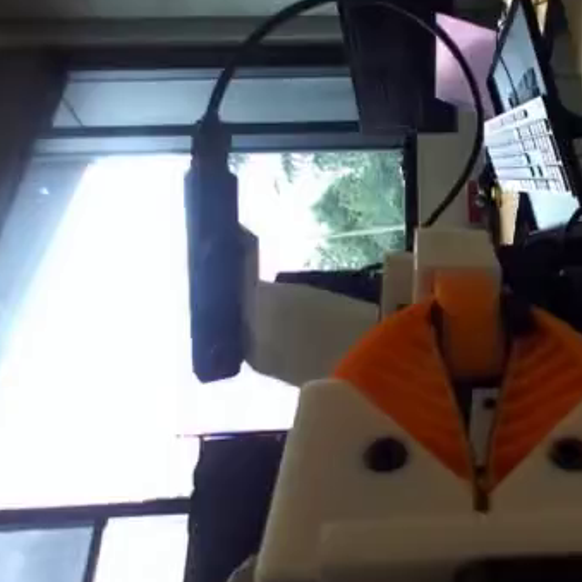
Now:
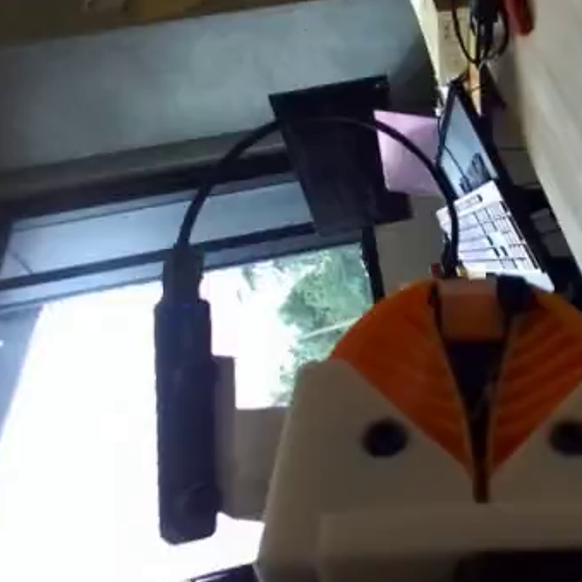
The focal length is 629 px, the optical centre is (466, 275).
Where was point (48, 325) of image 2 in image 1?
[94, 180]
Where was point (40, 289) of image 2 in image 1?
[89, 142]
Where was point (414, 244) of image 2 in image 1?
[452, 164]
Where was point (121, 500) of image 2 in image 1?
[143, 354]
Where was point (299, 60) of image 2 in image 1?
out of view
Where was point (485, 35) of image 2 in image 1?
out of view
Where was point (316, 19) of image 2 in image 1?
out of view
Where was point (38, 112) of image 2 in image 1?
out of view
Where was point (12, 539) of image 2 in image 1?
[43, 372]
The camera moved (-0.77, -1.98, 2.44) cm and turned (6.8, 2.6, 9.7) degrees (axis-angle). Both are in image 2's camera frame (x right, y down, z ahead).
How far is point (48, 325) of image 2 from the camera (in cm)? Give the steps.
In image 1: (94, 180)
Lens distortion: small
With the camera's turn undone = (94, 180) rotated by (-6.8, -2.6, -9.7) degrees = (52, 321)
Disparity in x = 52 - 48 = 4 px, too small to triangulate
Depth ≈ 351.4 cm
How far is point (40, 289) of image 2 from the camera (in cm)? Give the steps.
In image 1: (89, 142)
Lens distortion: small
With the camera's turn undone = (89, 142) rotated by (-6.8, -2.6, -9.7) degrees = (43, 284)
Disparity in y = 284 - 289 = -5 px, too small to triangulate
Depth ≈ 360.9 cm
